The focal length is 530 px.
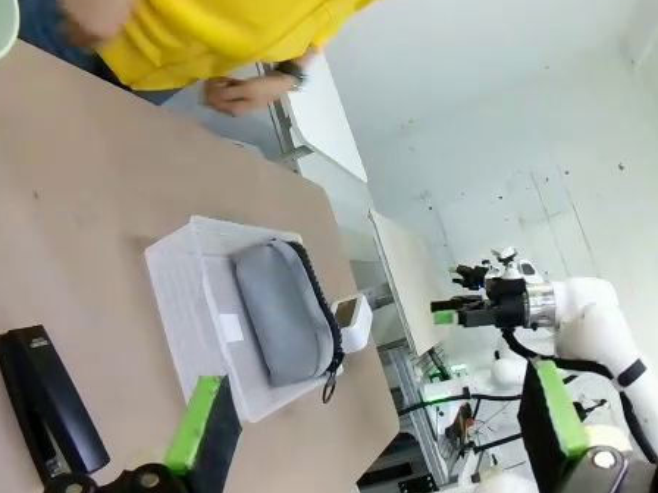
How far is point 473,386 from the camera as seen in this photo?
2266 mm

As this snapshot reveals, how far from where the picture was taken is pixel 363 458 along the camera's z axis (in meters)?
0.889

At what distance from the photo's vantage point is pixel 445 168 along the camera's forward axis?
3684mm

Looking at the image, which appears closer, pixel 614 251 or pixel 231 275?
pixel 231 275

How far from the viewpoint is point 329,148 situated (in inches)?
60.18

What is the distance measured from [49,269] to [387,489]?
2048 millimetres

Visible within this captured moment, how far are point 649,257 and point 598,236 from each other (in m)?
0.385

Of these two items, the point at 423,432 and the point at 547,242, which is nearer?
the point at 423,432

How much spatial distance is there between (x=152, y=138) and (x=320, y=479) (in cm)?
52.5

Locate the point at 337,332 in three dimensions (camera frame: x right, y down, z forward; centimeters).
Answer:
(1.0, 11.3, 69.6)

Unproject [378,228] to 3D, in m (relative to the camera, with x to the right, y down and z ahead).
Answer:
(0.202, -0.075, 2.179)

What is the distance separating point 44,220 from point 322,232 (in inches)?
28.55

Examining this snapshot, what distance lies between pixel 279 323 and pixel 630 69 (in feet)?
11.957

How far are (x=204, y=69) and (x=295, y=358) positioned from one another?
43.5cm

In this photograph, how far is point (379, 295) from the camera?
92.02 inches

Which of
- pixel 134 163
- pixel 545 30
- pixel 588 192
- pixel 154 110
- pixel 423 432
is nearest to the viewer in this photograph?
pixel 134 163

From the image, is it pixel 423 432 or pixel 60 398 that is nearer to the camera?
pixel 60 398

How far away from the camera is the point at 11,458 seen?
0.313 metres

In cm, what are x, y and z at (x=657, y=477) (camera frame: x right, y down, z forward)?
(6.4, 4.7, 8.5)

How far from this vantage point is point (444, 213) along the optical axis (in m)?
3.653

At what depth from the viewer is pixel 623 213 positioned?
3.177m

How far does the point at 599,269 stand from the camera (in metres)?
3.200

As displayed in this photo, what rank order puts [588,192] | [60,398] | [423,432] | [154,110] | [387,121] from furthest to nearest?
1. [387,121]
2. [588,192]
3. [423,432]
4. [154,110]
5. [60,398]
